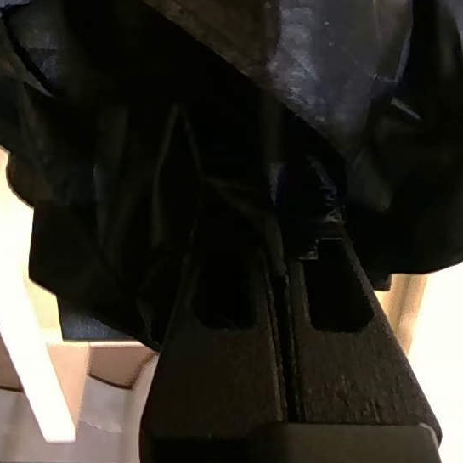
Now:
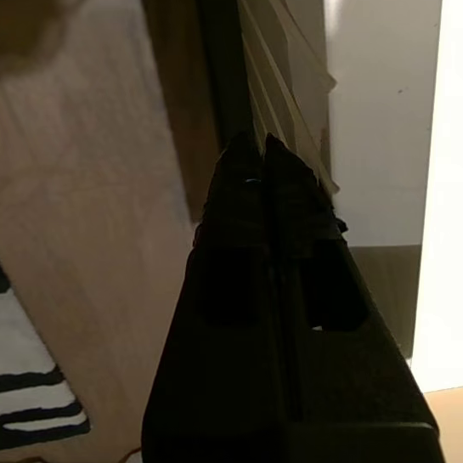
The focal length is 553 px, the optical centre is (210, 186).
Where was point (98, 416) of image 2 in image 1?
hidden
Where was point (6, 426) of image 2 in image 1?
out of view
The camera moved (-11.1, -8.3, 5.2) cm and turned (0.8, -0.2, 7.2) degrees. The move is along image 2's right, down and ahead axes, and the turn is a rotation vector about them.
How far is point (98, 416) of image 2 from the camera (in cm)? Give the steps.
Same point in image 1: hidden, so can't triangulate
Depth by eye ≈ 82.7 cm
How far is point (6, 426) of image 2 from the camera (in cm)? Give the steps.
Same point in image 1: out of view, so can't triangulate
Depth by eye ≈ 80.5 cm
